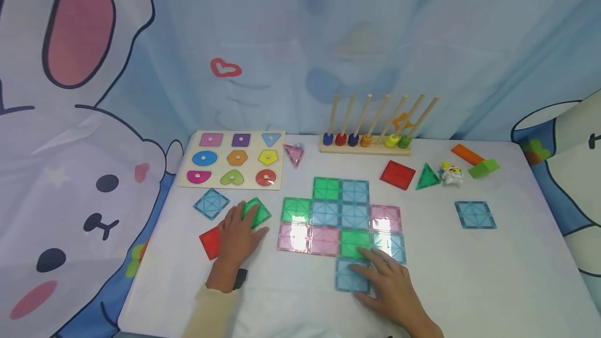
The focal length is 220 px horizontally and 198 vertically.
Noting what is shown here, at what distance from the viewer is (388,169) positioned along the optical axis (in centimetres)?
63.1

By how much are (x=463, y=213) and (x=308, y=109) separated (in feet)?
1.60

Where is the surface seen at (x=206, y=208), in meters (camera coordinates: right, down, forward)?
(-0.235, 0.122, 0.615)

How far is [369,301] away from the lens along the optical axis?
455 millimetres

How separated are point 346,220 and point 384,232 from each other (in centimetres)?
9.4

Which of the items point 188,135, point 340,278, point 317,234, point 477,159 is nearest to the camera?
point 340,278

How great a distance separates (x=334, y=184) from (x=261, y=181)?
207mm

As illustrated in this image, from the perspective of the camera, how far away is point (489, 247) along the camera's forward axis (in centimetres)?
51.2

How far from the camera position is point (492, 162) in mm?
554

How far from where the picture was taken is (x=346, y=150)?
0.67 metres

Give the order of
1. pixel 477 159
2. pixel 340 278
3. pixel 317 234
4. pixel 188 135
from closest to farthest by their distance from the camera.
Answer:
pixel 340 278 → pixel 317 234 → pixel 477 159 → pixel 188 135

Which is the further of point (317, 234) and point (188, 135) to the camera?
point (188, 135)

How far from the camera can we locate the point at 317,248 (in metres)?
0.54

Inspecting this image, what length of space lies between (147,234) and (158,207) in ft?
0.25

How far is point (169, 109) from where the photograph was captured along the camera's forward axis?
1.940ft

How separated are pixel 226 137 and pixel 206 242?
0.35 meters

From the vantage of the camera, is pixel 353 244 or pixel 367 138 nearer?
pixel 353 244

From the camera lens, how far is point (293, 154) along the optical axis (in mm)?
672

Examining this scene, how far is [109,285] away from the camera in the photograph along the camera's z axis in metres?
0.47

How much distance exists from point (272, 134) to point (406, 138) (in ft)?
1.29

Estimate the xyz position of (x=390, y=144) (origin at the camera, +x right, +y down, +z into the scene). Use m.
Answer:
(0.283, -0.076, 0.647)

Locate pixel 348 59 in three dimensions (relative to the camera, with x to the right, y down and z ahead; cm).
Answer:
(11.8, -25.5, 47.3)

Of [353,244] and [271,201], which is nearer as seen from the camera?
[353,244]
